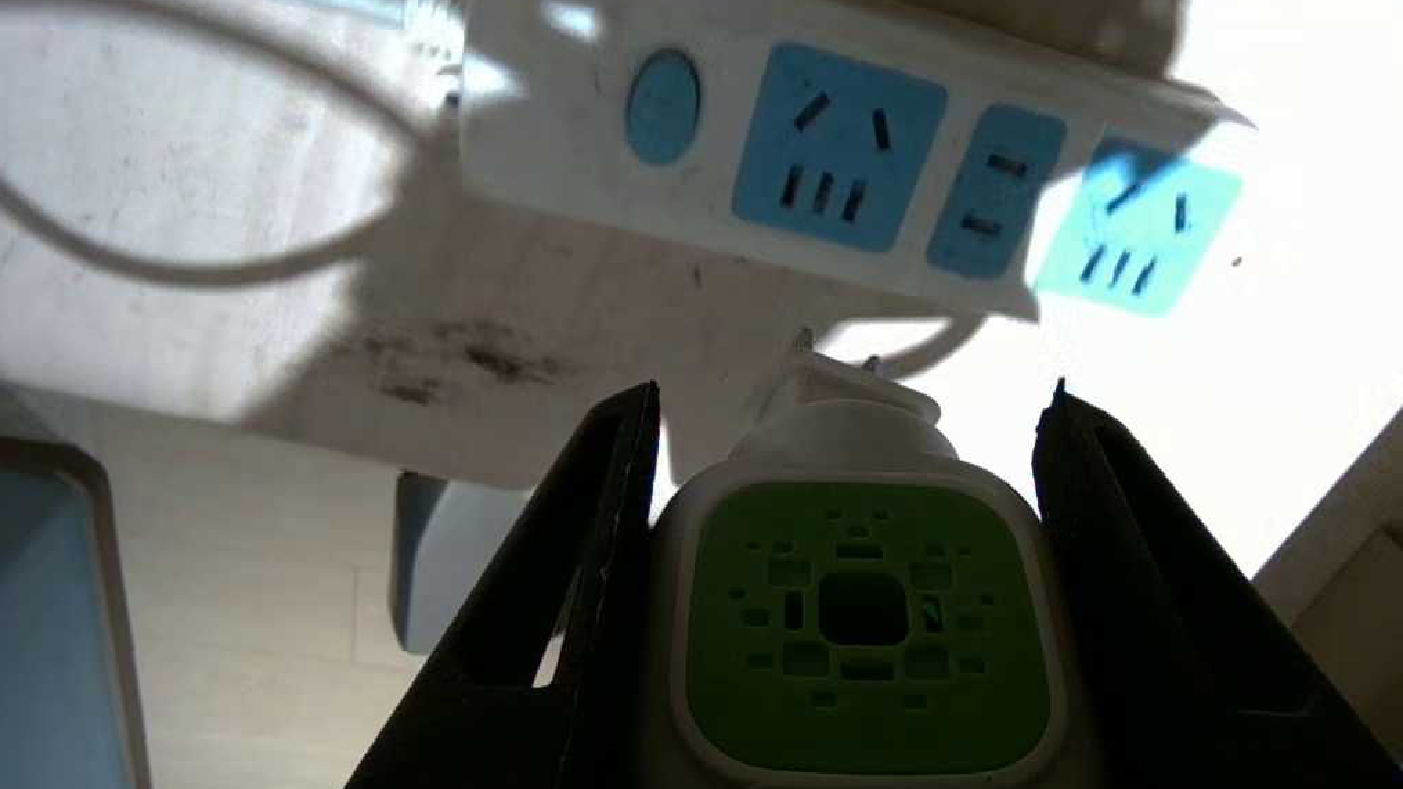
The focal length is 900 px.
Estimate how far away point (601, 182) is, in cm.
17.3
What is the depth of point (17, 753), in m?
1.05
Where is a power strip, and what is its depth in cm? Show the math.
Position in the image: (720, 105)
Edge pixels: (466, 42), (1223, 219)
Apparent span = √((1223 − 466)² + (219 − 42)²) = 777 px
Physical span ≈ 15.3 cm
Distance = focal length × physical span ÷ apparent span = 900 × 15.3 ÷ 777 = 17.7 cm
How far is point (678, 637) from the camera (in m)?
0.09
